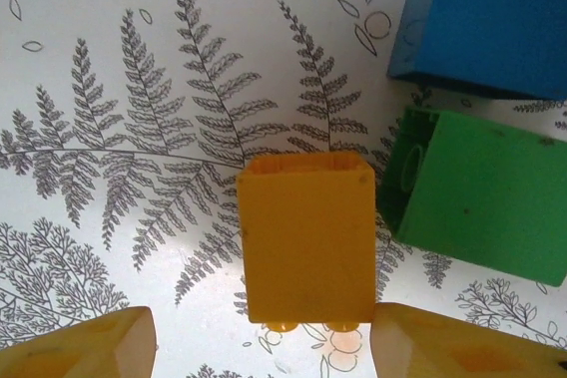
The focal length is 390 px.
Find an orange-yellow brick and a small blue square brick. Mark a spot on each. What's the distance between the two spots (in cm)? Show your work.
Orange-yellow brick: at (305, 204), depth ≈ 9.1 cm
Small blue square brick: at (487, 25), depth ≈ 7.8 cm
Offset across the image ≈ 5.1 cm
Depth offset = 9.1 - 7.8 = 1.3 cm
Total distance = √(offset across the image² + depth offset²) = √(5.1² + 1.3²) = 5.3 cm
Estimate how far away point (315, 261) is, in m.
0.094
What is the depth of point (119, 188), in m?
0.129
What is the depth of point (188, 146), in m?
0.123
